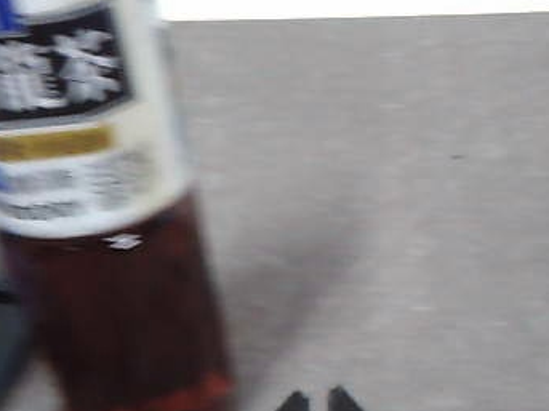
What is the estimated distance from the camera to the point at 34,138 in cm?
18.7

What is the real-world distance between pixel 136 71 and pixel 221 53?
437mm

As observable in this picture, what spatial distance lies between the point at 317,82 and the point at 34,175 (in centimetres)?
38.4

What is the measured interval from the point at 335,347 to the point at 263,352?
30 millimetres

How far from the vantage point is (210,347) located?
0.251 metres

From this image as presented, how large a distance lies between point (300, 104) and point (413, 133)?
0.092 meters

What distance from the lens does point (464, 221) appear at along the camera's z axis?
37.7cm

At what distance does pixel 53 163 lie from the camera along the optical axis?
0.626 ft

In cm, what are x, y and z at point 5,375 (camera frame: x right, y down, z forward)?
(-10.7, 6.8, 29.4)

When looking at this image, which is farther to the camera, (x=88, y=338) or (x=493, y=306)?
(x=493, y=306)

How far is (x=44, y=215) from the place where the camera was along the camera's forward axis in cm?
19.8

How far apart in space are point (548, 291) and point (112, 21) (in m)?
0.232

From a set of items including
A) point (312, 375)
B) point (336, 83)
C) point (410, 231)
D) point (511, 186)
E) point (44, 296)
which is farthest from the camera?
point (336, 83)

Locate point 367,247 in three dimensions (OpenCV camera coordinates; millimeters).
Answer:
(47, 21, 362)

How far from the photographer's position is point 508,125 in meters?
0.470

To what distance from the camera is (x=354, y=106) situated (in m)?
0.512

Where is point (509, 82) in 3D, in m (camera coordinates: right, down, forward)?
(0.174, -0.091, 0.531)

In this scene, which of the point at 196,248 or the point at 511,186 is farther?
the point at 511,186

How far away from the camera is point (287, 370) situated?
0.291 m

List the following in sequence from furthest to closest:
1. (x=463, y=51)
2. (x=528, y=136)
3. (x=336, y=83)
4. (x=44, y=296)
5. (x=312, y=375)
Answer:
(x=463, y=51) → (x=336, y=83) → (x=528, y=136) → (x=312, y=375) → (x=44, y=296)

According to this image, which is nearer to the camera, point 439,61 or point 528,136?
point 528,136

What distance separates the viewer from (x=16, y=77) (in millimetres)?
180

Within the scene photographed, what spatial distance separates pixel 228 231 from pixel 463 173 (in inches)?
5.69
